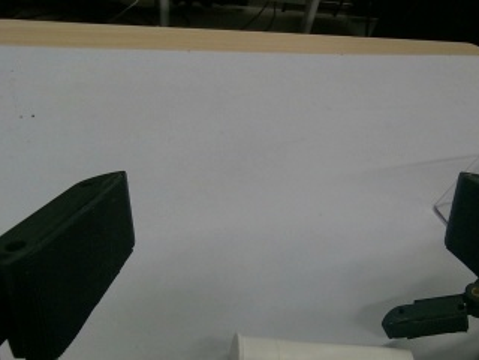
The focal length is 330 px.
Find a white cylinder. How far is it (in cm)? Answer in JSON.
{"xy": [262, 347], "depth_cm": 14.9}
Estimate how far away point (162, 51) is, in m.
0.338
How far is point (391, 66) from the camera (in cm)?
43.2
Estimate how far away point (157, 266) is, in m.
0.186
